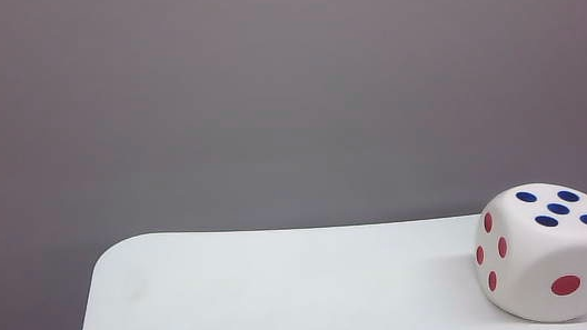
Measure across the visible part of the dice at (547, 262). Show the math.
Real size ≈ 10.7 cm
Opposite edges: (539, 320), (559, 185)
Size in the image = √((559 − 539)² + (320 − 185)²) = 136 px
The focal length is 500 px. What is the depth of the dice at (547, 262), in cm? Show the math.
Distance from the camera = focal length × real size ÷ size in the image = 500 × 10.7 ÷ 136 = 39.3 cm
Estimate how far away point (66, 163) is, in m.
0.783
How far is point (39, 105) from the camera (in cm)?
72.3
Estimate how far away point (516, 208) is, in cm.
39.2
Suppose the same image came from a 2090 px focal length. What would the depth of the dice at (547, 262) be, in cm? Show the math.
Distance from the camera = focal length × real size ÷ size in the image = 2090 × 10.7 ÷ 136 = 164.4 cm
